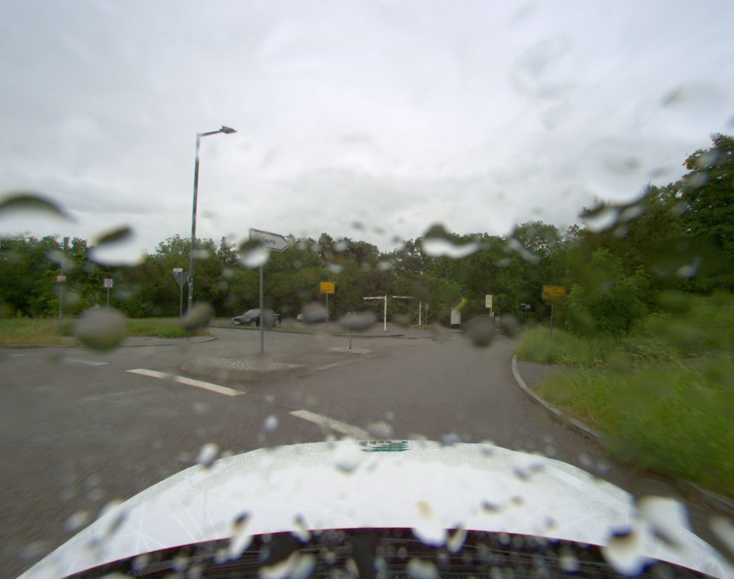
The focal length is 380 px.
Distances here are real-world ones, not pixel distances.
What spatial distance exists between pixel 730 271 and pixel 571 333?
2379cm

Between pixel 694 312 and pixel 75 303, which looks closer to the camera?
pixel 694 312

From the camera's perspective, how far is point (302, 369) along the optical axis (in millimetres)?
7814

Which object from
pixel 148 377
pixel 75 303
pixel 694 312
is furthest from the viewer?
pixel 75 303

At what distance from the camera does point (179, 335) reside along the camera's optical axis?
15.2 metres

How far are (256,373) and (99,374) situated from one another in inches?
111

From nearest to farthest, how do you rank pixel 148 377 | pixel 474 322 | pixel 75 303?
pixel 148 377, pixel 75 303, pixel 474 322

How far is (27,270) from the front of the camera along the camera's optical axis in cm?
4312

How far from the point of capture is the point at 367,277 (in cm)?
4163

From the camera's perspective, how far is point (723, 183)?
1088 inches

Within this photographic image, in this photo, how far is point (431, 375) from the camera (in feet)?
26.9

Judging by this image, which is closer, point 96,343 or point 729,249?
point 96,343

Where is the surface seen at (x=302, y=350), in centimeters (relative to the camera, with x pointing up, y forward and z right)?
(-188, 1192, -200)

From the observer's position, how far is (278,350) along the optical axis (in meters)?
11.6

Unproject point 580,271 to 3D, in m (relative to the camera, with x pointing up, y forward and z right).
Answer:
(0.79, 17.04, 9.55)

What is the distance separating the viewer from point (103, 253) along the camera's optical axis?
1646 inches

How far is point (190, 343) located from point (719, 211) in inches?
1377

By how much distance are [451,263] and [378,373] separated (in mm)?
52052

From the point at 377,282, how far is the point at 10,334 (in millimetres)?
34629

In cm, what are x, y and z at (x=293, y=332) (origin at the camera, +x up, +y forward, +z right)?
(-236, 2126, -411)

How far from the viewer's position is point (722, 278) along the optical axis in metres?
26.0

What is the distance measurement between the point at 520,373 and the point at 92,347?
11.1 metres

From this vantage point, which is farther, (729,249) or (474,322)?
(474,322)
